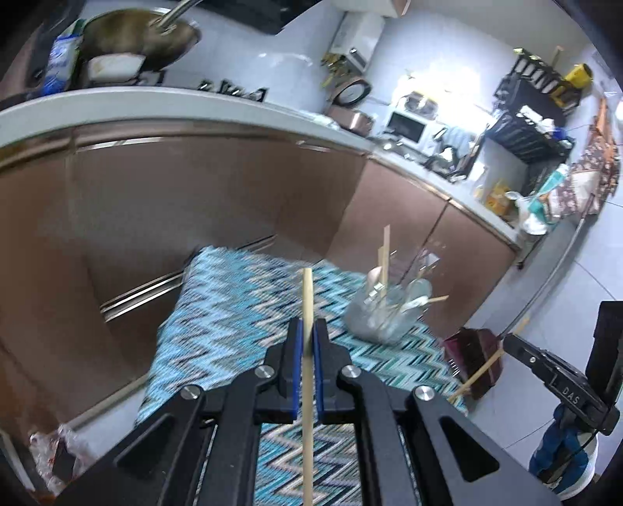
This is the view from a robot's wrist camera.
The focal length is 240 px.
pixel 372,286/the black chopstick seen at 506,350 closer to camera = Not in the image.
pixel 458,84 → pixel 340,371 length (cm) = 193
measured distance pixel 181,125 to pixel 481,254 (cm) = 123
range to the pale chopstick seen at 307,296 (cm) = 13
